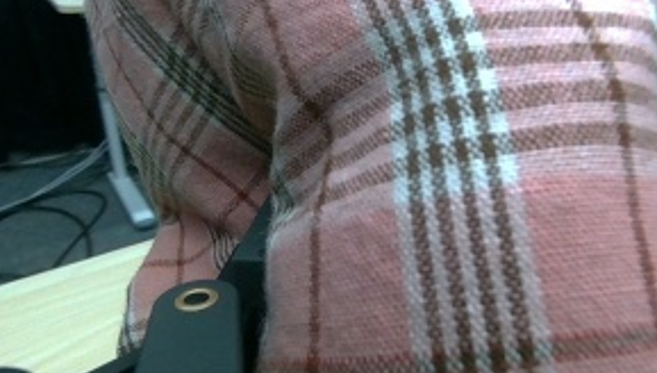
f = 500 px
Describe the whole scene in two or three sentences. A piece of checked fabric fills most of the view, with a black part that has a rounded end in front of it. A pale wood-look surface is at the lower left. Behind it are dark cables on a grey floor and a white upright leg with a foot.
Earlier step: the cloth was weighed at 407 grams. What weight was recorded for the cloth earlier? The recorded weight was 407 grams.
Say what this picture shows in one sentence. It is a close-up of pink plaid fabric with brown and white stripes, next to a black part near a light-coloured surface.
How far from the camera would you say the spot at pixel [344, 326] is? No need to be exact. 54 millimetres.
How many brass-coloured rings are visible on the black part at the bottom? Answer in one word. One
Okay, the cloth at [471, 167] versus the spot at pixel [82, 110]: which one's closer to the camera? The cloth at [471, 167].
